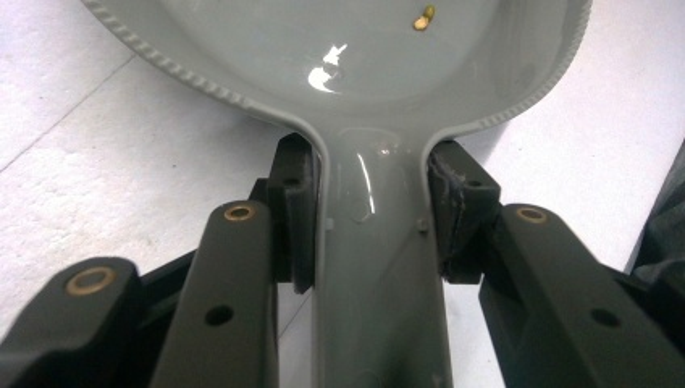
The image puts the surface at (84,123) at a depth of 10.5 centimeters.
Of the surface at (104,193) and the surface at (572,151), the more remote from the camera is the surface at (572,151).
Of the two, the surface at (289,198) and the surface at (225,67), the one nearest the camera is the surface at (289,198).
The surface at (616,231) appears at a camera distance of 15.2 centimeters.
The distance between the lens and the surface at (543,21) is 12.2 centimeters.
